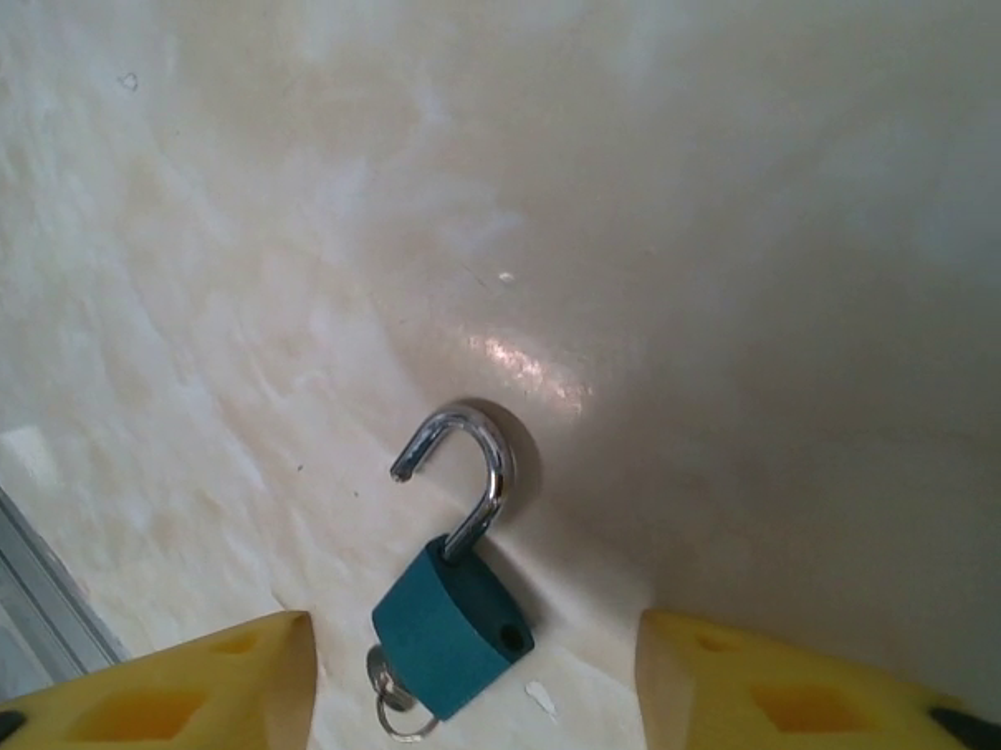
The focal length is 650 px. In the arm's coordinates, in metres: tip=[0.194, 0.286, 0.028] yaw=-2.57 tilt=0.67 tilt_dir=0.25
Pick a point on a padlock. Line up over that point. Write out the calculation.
Padlock: at (452, 620)
Spot straight below the gripper: (542, 588)
Offset right in the image: about -0.010 m
Offset up in the image: about -0.004 m
Image right, in the arm's axes = (cos(yaw), sin(yaw)) = (cos(-2.57), sin(-2.57)) = (-0.841, -0.541)
Image up, in the arm's axes = (-sin(yaw), cos(yaw)) = (0.541, -0.841)
Move = offset right * image right + offset up * image up = -0.010 * (-0.841, -0.541) + (-0.004) * (0.541, -0.841) = (0.006, 0.009) m
Target = tip + move = (0.194, 0.286) + (0.006, 0.009) = (0.200, 0.295) m
Distance to move = sqrt(0.006^2 + 0.009^2) = 0.011 m
Lined up before moving (within 0.02 m)? 0.011 < 0.02, so yes
